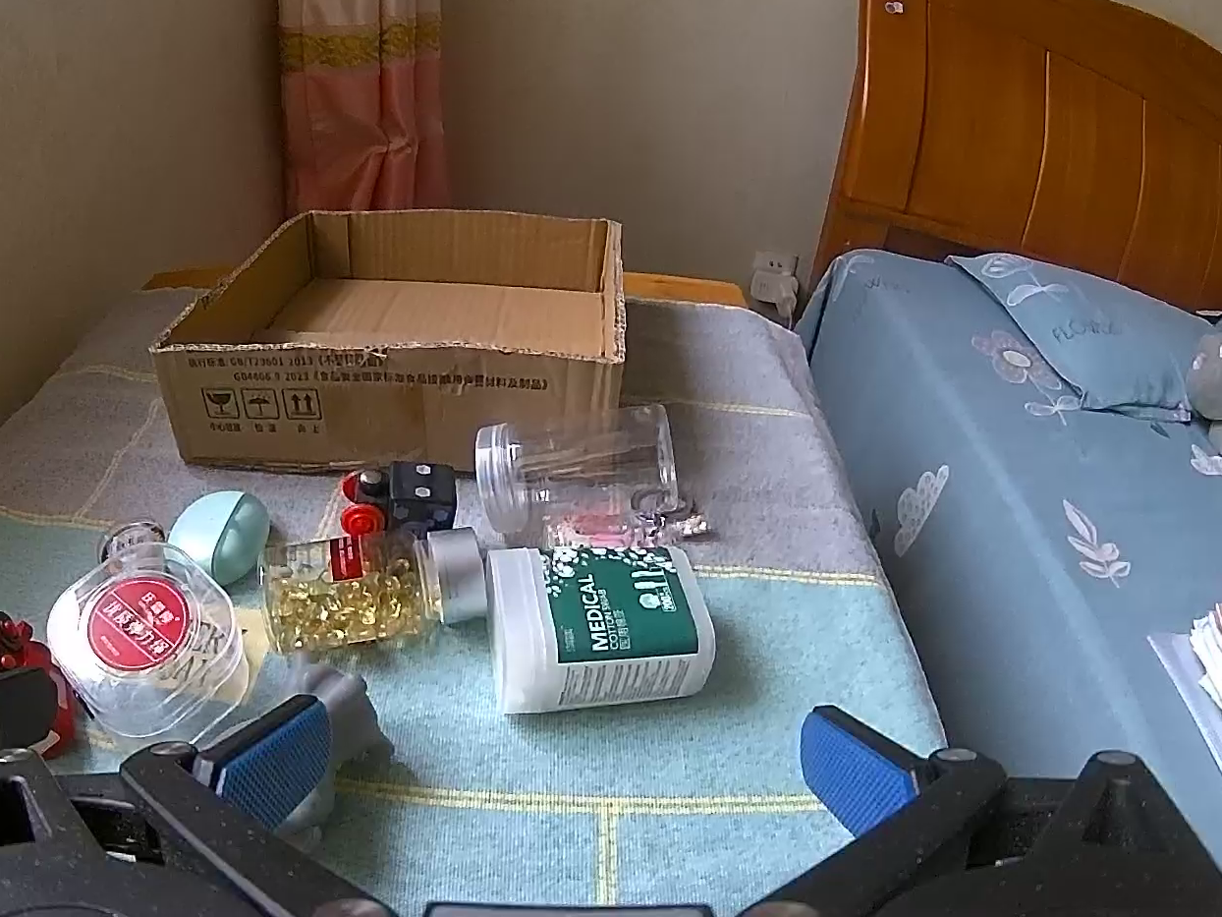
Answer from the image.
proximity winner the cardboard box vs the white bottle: The white bottle.
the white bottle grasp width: 3 in.
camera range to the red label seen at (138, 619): 10 in.
